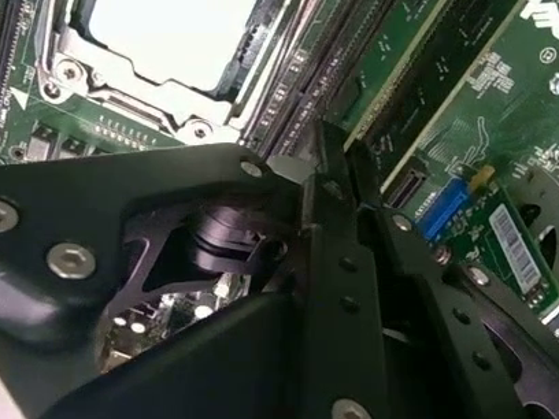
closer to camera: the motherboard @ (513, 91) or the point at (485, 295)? The point at (485, 295)
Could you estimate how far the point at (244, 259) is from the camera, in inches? About 4.4in
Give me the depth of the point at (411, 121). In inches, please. About 6.2in
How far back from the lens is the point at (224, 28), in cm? About 16.4cm
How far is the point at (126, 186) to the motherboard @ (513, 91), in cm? About 13.8cm
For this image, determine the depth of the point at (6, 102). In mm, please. About 191mm
